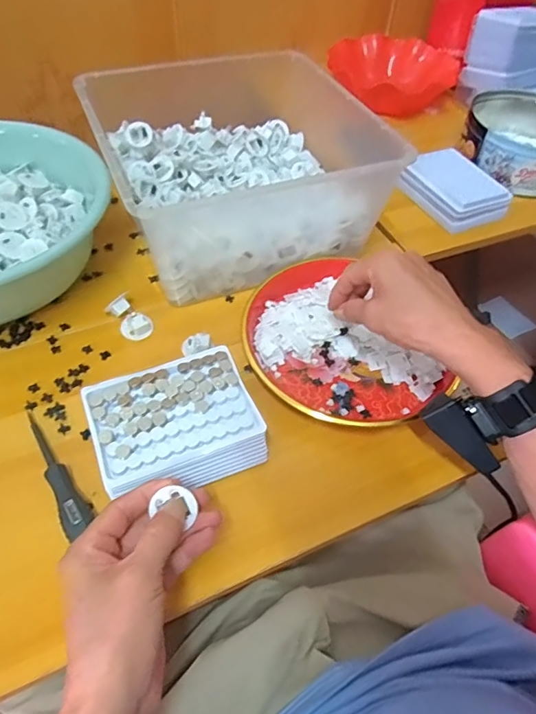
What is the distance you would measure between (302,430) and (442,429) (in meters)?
0.125

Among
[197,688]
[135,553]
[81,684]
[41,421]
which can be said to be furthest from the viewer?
[41,421]

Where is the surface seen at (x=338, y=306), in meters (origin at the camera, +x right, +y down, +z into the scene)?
(0.068, -0.049, 0.473)

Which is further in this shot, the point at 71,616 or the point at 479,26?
the point at 479,26

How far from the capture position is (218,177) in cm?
62.1

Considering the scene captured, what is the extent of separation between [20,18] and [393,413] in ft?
2.670

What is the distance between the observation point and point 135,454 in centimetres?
37.9

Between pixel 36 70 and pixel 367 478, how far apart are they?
0.826 meters

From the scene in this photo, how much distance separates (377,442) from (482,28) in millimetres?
713

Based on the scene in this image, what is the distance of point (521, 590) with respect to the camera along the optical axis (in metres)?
0.427

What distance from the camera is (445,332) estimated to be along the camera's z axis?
0.376m

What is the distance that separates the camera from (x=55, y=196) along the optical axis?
578 mm

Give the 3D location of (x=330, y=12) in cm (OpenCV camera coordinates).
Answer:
(11.7, -63.9, 91.0)

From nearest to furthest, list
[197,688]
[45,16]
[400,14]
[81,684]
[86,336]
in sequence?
[81,684]
[197,688]
[86,336]
[45,16]
[400,14]

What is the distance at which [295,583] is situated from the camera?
17.52 inches

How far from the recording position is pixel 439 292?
0.397 m

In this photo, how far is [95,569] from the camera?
0.981 ft

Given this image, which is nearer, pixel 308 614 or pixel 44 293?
pixel 308 614

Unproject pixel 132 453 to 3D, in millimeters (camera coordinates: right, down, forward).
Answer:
(-104, 75, 379)

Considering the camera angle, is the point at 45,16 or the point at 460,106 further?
the point at 460,106

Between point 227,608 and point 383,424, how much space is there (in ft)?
0.695

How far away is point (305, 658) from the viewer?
351 mm

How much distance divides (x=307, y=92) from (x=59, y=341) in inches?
17.77
